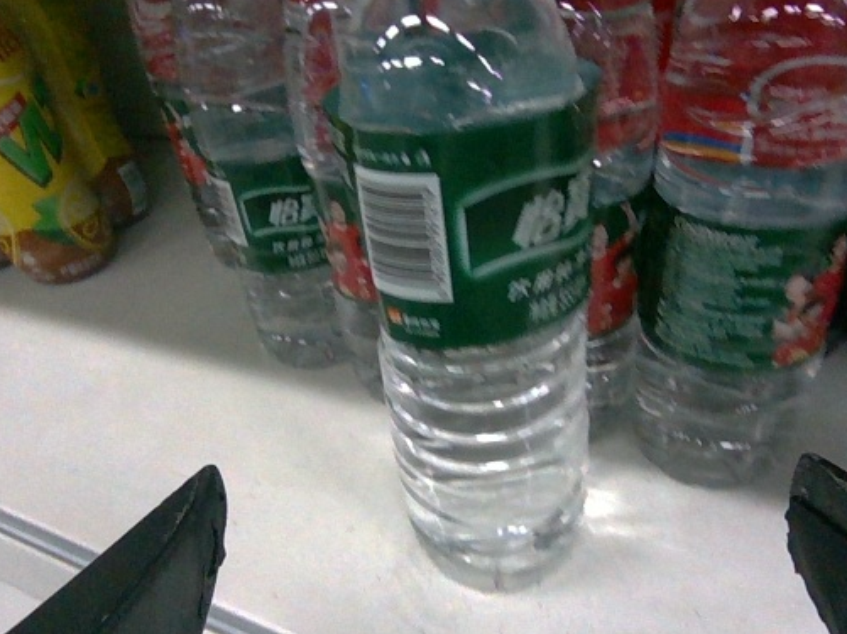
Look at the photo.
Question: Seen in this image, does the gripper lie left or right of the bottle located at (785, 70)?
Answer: Left

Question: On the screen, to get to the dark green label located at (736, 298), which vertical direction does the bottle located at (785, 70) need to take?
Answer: Down

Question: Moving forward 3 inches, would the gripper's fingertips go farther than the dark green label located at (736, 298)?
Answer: No

